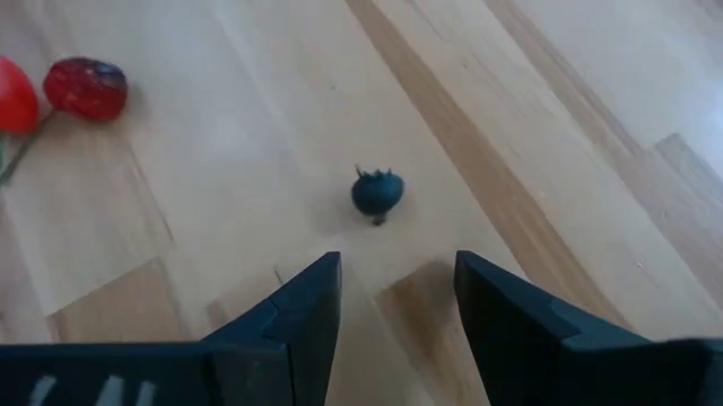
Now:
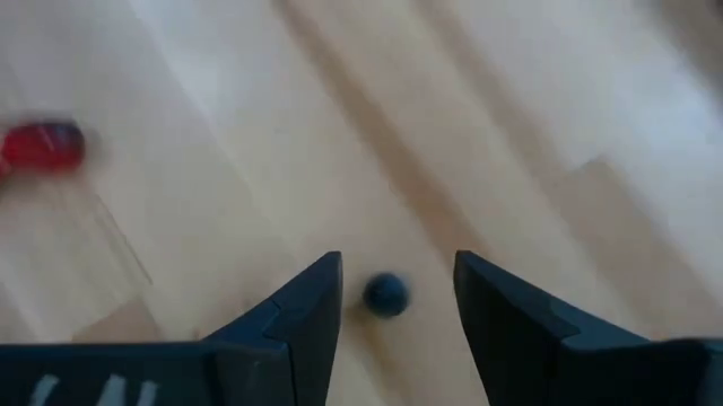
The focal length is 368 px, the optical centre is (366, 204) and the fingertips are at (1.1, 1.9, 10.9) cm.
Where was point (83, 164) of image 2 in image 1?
[122, 116]
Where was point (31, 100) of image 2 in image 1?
[80, 51]
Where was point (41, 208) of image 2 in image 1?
[73, 155]
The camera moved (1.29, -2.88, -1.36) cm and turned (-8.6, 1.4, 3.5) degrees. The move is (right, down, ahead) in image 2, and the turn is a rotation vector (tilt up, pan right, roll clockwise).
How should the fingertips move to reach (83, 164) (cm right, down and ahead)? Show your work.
Match in image 1: (122, 116)
Lens distortion: small
Without the rotation = (122, 116) rotated by (8.6, -1.4, -3.5) degrees = (90, 70)
Parallax in y = 70 − 164 = -94 px
Pixels from centre = 70 − 204 = -134 px
Depth = (focal length × move down − pixels from centre × move ahead) ÷ parallax = (368 × (-2.88) − (-134) × (-1.36)) ÷ (-94) = (-1059.84 − 182.24) ÷ (-94) = -1242.08 ÷ (-94) = 13.2 cm
Right of the camera ≈ -10.3 cm
Down from the camera ≈ -1.5 cm
Offset = (right, down, depth) − fingertips = (-10.3, -1.5, 13.2) − (1.1, 1.9, 10.9) = (-11.4, -3.4, 2.3) cm
Between the fingers? no
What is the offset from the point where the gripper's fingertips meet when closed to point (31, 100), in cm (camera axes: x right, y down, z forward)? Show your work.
Match in image 1: (80, 51)
Lens distortion: small
Without the rotation = (80, 51) rotated by (8.6, -1.4, -3.5) degrees = (31, -2)
Parallax in y = -2 − 100 = -102 px
Pixels from centre = -2 − 204 = -206 px
Depth = (focal length × move down − pixels from centre × move ahead) ÷ parallax = (368 × (-2.88) − (-206) × (-1.36)) ÷ (-102) = (-1059.84 − 280.16) ÷ (-102) = -1340 ÷ (-102) = 13.1 cm
Right of the camera ≈ -12.1 cm
Down from the camera ≈ -3.8 cm
Offset = (right, down, depth) − fingertips = (-12.1, -3.8, 13.1) − (1.1, 1.9, 10.9) = (-13.2, -5.7, 2.2) cm
Between the fingers? no
